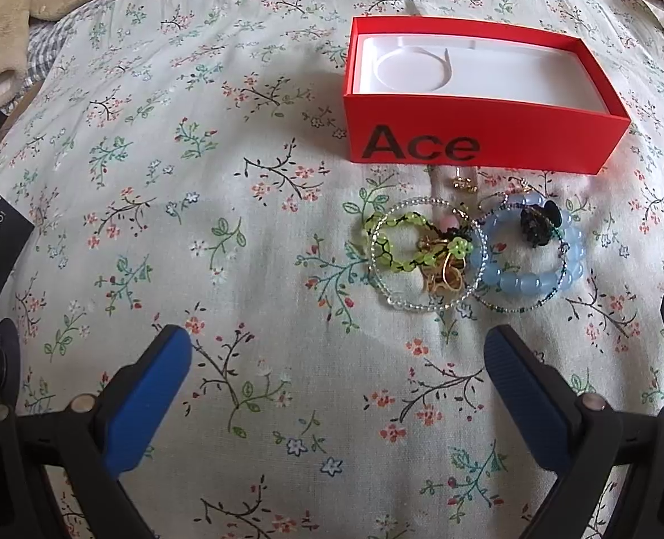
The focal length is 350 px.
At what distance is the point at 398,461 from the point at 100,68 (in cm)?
49.4

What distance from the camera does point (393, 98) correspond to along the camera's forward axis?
0.159 meters

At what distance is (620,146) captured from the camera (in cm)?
19.3

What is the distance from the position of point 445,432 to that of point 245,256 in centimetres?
13.9

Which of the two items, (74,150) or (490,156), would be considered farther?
(74,150)

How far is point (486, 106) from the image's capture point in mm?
154

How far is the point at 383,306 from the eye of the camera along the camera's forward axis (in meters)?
0.175

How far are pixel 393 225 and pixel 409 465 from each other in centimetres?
12.7

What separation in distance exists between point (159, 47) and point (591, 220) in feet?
1.482

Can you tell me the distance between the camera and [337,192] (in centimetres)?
19.9

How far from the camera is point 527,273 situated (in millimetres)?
167

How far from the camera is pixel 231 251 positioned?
0.629 ft

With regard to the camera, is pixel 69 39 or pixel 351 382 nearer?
pixel 351 382

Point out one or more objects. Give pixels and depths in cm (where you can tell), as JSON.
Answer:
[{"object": "green flower bracelet", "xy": [398, 243]}, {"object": "blue bead bracelet", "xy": [533, 279]}, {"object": "dark charm", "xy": [539, 220], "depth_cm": 16.4}]

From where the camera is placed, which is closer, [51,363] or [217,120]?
[51,363]

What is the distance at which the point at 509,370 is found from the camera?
92 millimetres

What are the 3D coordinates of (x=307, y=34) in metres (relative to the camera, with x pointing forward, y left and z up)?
(0.287, 0.025, 0.231)

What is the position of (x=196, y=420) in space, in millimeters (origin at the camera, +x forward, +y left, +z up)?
(152, 66, -77)
